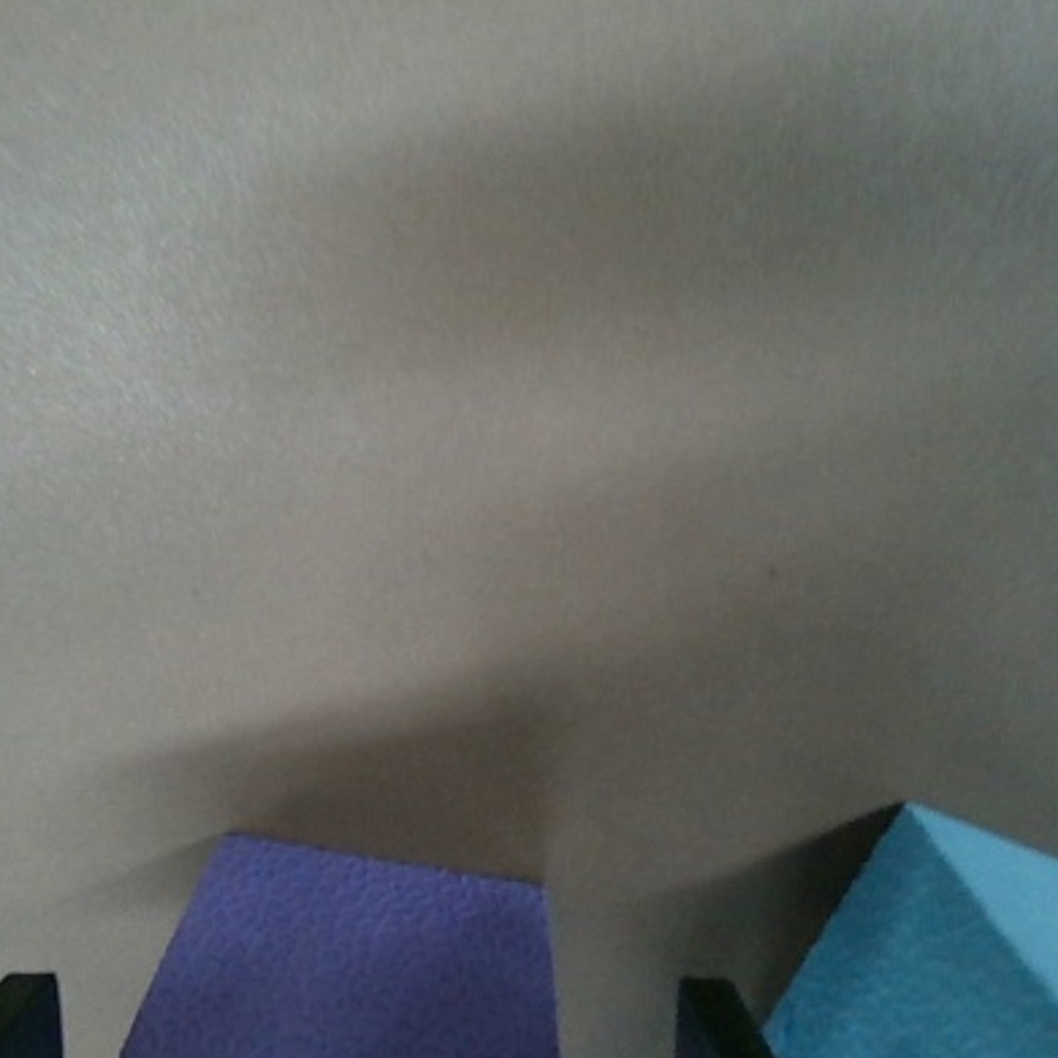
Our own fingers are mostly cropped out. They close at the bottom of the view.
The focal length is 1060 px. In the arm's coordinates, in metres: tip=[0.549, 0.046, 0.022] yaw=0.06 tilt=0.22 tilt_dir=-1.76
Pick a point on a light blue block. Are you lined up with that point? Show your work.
Light blue block: at (1043, 1015)
Spot straight below the gripper: (368, 1046)
Gap right in the image ≈ 0.089 m
Gap up in the image ≈ 0.023 m
Image right, in the arm's axes = (cos(yaw), sin(yaw)) = (cos(0.06), sin(0.06)) = (0.998, 0.060)
Image up, in the arm's axes = (-sin(yaw), cos(yaw)) = (-0.060, 0.998)
Move = gap right * image right + gap up * image up = 0.089 * (0.998, 0.060) + 0.023 * (-0.060, 0.998) = (0.087, 0.028) m
Target = tip + move = (0.549, 0.046) + (0.087, 0.028) = (0.636, 0.074) m
Length of the move = sqrt(0.087^2 + 0.028^2) = 0.091 m
Lined up (within 0.02 m)? 0.091 >= 0.02, so no
